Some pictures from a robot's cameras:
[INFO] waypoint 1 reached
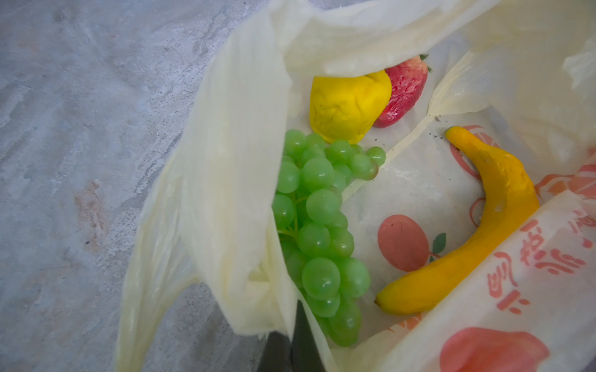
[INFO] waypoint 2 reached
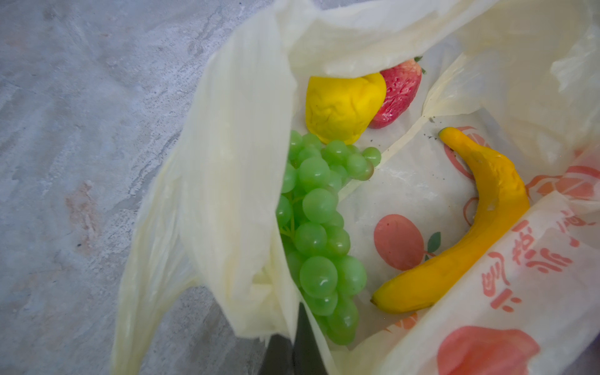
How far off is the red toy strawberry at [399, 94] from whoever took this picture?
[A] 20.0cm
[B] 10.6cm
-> A
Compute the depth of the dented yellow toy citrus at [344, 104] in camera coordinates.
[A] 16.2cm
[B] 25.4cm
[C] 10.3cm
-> A
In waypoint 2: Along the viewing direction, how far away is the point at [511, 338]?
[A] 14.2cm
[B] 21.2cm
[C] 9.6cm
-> C
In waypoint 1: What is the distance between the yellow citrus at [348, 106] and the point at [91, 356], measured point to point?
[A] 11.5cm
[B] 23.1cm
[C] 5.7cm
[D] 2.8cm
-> B
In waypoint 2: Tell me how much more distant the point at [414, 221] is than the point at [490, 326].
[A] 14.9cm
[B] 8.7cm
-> B
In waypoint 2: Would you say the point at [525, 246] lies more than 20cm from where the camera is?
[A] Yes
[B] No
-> B
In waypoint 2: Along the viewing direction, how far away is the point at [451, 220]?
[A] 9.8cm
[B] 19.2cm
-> B
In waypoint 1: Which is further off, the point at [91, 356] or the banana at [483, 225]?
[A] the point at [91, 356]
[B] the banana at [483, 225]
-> B
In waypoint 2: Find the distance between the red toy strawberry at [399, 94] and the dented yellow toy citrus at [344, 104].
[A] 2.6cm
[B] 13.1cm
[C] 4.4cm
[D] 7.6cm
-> D
